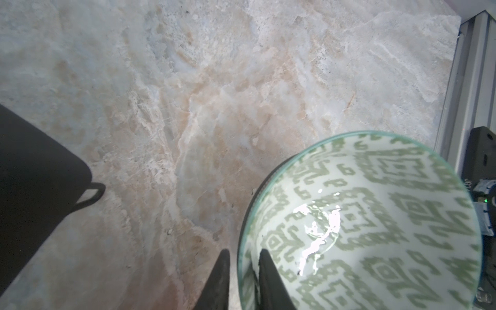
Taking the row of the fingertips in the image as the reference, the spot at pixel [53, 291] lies below it.
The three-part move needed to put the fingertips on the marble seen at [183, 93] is 50 mm to the left, 67 mm up and 97 mm forward.
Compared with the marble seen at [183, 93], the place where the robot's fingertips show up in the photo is lower.
